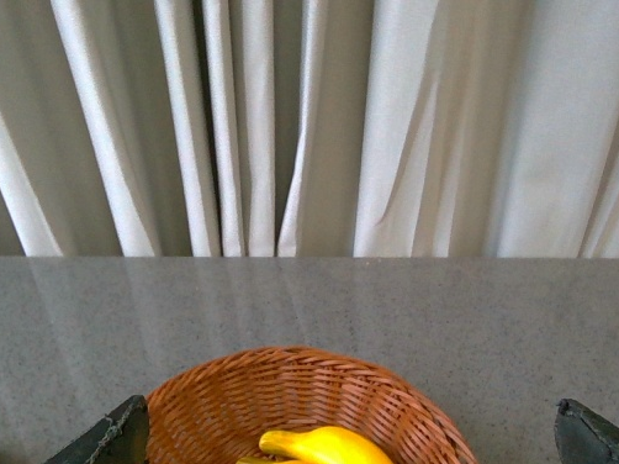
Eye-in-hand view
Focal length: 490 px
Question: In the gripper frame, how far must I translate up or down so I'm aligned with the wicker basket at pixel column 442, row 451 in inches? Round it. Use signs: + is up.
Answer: -7

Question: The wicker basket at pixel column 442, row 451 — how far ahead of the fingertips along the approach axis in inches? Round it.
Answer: 6

